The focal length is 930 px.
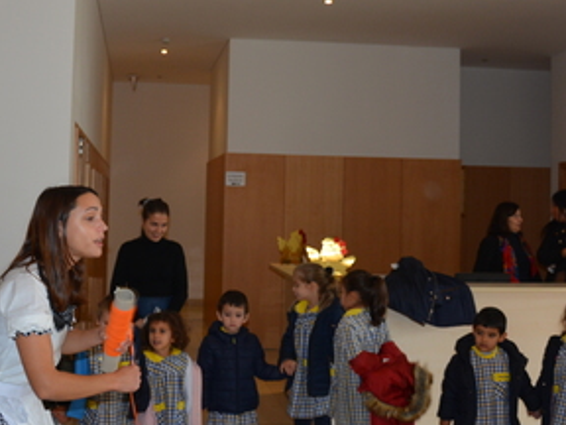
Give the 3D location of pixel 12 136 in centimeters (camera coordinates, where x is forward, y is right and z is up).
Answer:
(574, -168, 47)

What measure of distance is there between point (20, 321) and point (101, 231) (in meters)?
0.36

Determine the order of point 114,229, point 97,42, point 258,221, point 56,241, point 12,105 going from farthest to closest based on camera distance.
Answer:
point 114,229 > point 258,221 > point 97,42 > point 12,105 > point 56,241

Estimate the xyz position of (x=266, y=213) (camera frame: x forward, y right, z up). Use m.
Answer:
(10.81, -0.20, -0.01)

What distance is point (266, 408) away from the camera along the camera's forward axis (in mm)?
7603

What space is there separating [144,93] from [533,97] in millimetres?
6176

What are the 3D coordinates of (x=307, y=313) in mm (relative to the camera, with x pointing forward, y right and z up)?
(5440, 140, -581)

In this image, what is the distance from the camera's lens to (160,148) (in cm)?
1512

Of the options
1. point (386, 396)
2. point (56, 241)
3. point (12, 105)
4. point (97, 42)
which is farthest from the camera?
point (97, 42)

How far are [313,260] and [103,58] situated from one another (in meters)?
4.43

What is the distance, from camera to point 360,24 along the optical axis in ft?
32.0

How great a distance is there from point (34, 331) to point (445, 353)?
4.02m

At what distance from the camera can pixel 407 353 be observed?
234 inches

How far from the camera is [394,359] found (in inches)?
181

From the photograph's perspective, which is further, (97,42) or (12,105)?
(97,42)

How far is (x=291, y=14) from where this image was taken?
30.4 ft

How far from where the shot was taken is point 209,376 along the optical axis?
518 cm

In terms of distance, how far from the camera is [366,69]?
11.0 metres

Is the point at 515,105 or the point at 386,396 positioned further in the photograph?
the point at 515,105

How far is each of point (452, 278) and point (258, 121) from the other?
514 cm

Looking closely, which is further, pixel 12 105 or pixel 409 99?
pixel 409 99

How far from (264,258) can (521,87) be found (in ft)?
14.6

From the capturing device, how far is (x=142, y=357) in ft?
16.6
